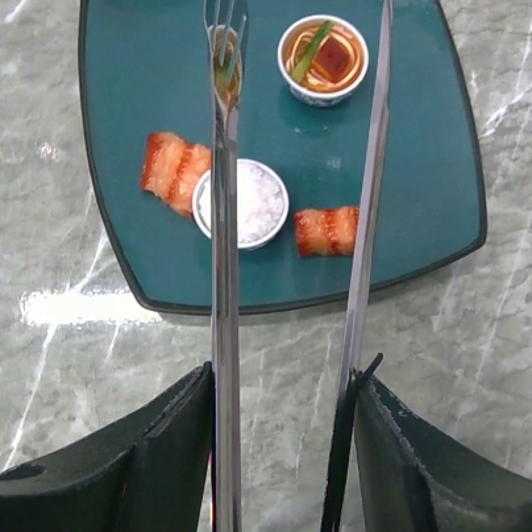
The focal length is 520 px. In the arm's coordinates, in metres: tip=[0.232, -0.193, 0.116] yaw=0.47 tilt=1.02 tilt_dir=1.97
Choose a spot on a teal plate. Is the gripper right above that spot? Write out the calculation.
Teal plate: at (439, 198)
Where the gripper would land: (269, 384)
Error right in the image ≈ 0.079 m
Error up in the image ≈ 0.092 m
Image right, in the arm's axes = (cos(yaw), sin(yaw)) = (cos(0.47), sin(0.47)) = (0.892, 0.453)
Image up, in the arm's axes = (-sin(yaw), cos(yaw)) = (-0.453, 0.892)
Move = error right × image right + error up × image up = 0.079 × (0.892, 0.453) + 0.092 × (-0.453, 0.892) = (0.029, 0.118) m
Target = tip + move = (0.232, -0.193) + (0.029, 0.118) = (0.261, -0.075) m
Distance to move = √(0.029² + 0.118²) = 0.122 m
Lined up (within 0.02 m)? 0.122 ≥ 0.02, so no
